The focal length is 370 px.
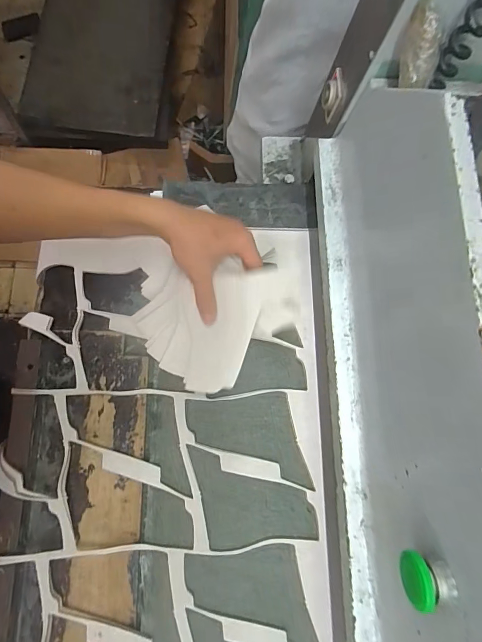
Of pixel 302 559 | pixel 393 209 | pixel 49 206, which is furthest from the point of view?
pixel 393 209

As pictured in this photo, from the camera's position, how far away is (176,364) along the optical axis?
465 millimetres

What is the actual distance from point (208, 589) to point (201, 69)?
221.9cm

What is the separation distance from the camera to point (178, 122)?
1816 millimetres

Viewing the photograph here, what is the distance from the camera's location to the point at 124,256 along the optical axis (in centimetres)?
54.4

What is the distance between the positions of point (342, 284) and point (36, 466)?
467 mm

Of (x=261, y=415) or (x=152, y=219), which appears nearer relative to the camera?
(x=152, y=219)

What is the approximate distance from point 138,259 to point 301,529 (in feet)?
1.434

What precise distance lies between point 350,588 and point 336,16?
89.0 cm

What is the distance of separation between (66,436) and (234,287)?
0.986ft

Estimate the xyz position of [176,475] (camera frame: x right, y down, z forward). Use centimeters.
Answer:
(-9.3, 20.4, 49.2)

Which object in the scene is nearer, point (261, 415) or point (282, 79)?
point (261, 415)

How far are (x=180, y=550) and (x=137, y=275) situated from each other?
38.4cm

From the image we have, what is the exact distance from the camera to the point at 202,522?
485mm

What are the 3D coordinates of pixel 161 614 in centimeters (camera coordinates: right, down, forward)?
(-10.4, 36.0, 45.7)

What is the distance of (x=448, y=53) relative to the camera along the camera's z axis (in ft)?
1.258

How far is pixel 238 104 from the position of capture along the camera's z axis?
1074 mm

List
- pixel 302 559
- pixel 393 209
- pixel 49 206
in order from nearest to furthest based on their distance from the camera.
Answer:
pixel 49 206, pixel 302 559, pixel 393 209

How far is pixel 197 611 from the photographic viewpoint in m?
0.463

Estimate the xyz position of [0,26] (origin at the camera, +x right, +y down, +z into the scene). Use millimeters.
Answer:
(-1342, -1627, 1852)

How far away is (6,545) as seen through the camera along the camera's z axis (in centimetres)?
42.5

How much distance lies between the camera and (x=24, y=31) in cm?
187.1
